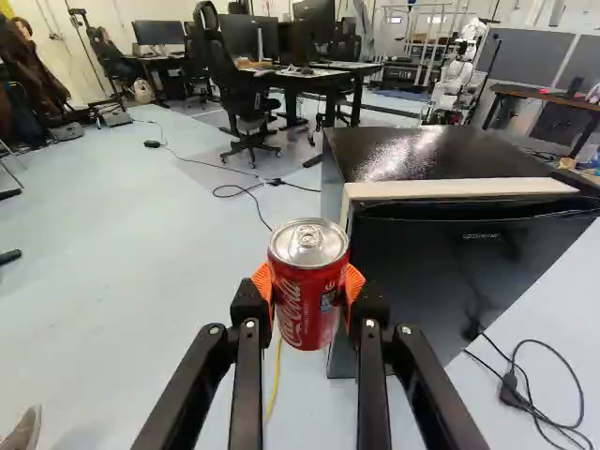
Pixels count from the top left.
Ranking pixel (473, 406) and pixel (182, 247) by depth, the farther comes out as pixel (182, 247).
Between pixel (134, 420) and pixel (491, 116), the one more in the foreground is pixel (134, 420).
Checking pixel (157, 159) against pixel (193, 252), the farther from the camera turns out to be pixel (157, 159).
Pixel (112, 412) sits 0.8 m from the camera.
Measured in 3D, the distance from pixel (112, 412) to pixel (491, 116) is 3.9 m.
